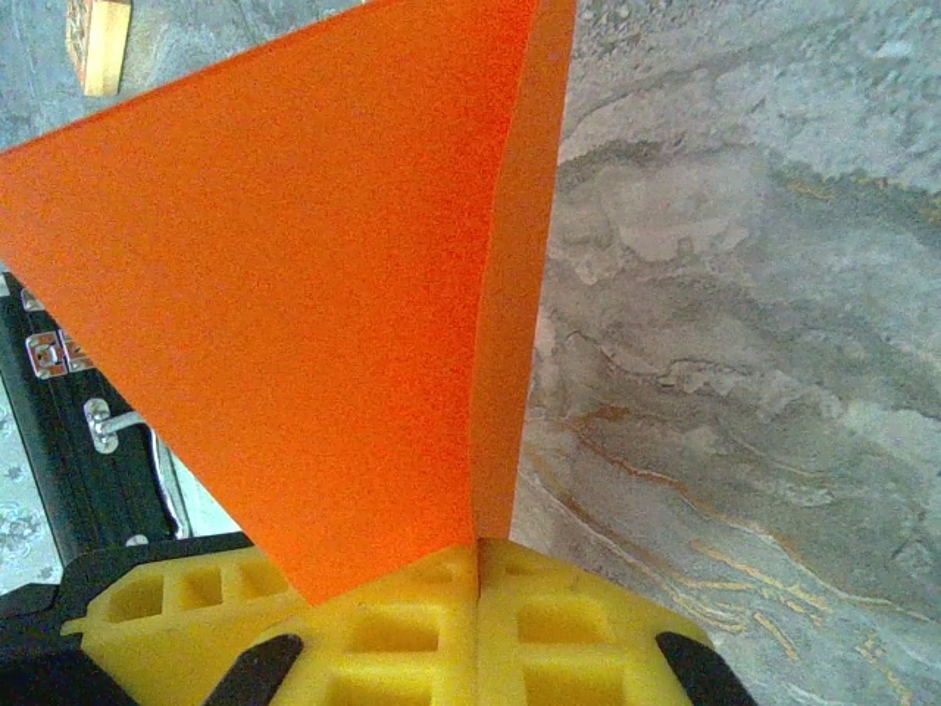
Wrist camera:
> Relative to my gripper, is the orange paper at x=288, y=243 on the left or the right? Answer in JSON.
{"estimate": "left"}
